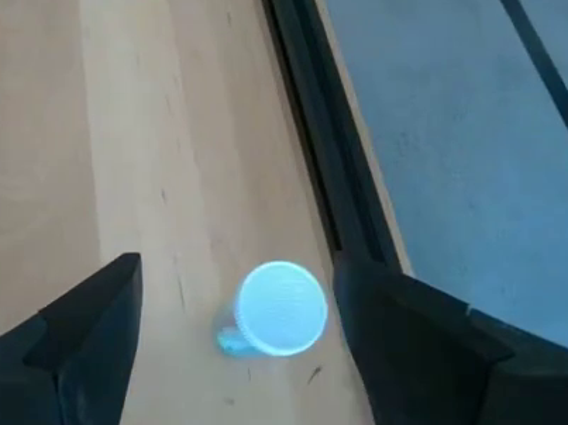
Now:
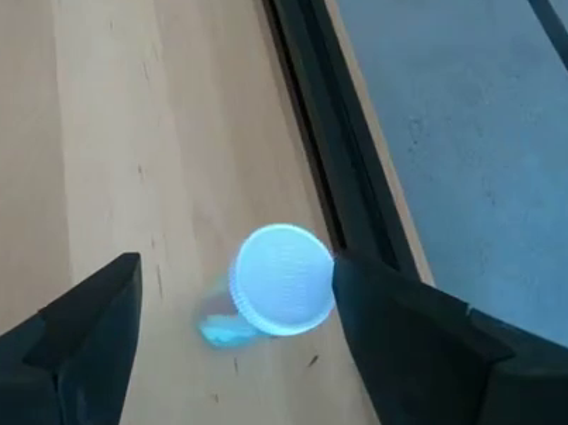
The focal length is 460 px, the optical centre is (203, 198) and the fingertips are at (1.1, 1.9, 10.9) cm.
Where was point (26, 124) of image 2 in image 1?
[60, 151]
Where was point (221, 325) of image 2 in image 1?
[235, 337]
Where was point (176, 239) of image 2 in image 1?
[195, 258]
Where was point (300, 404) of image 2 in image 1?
[305, 410]
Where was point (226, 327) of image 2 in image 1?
[238, 338]
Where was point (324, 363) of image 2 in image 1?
[326, 373]
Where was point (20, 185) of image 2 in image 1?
[56, 207]
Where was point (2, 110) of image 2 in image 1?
[38, 137]
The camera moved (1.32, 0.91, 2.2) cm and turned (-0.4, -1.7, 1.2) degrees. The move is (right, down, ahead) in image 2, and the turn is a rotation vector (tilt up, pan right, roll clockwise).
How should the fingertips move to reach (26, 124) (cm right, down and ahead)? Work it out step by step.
Match in image 1: (60, 151)
Lens distortion: small
With the camera's turn undone = (60, 151) rotated by (0.4, 1.7, -1.2) degrees = (74, 151)
Shift in x = 74 − 26 = 48 px
Pixels from centre = 74 − 203 = -129 px
Depth = (focal length × move right − pixels from centre × move ahead) ÷ shift = (460 × 1.32 − (-129) × 2.2) ÷ 48 = (607.2 − (-283.8)) ÷ 48 = 891 ÷ 48 = 18.6 cm
Right of the camera = (x − centre x) × depth ÷ focal length = (26 − 203) × 18.6 ÷ 460 = -7.2 cm
Down from the camera = (y − centre y) × depth ÷ focal length = (124 − 198) × 18.6 ÷ 460 = -3.0 cm
Offset = (right, down, depth) − fingertips = (-7.2, -3.0, 18.6) − (1.1, 1.9, 10.9) = (-8.3, -4.9, 7.7) cm
Between the fingers? no
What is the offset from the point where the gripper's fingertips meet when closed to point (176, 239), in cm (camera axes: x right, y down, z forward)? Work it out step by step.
Match in image 1: (195, 258)
Lens distortion: small
With the camera's turn undone = (195, 258) rotated by (0.4, 1.7, -1.2) degrees = (210, 255)
Shift in x = 210 − 176 = 34 px
Pixels from centre = 210 − 203 = 7 px
Depth = (focal length × move right − pixels from centre × move ahead) ÷ shift = (460 × 1.32 − 7 × 2.2) ÷ 34 = (607.2 − 15.4) ÷ 34 = 591.8 ÷ 34 = 17.4 cm
Right of the camera = (x − centre x) × depth ÷ focal length = (176 − 203) × 17.4 ÷ 460 = -1.0 cm
Down from the camera = (y − centre y) × depth ÷ focal length = (239 − 198) × 17.4 ÷ 460 = 1.6 cm
Offset = (right, down, depth) − fingertips = (-1.0, 1.6, 17.4) − (1.1, 1.9, 10.9) = (-2.1, -0.3, 6.5) cm
Between the fingers? no
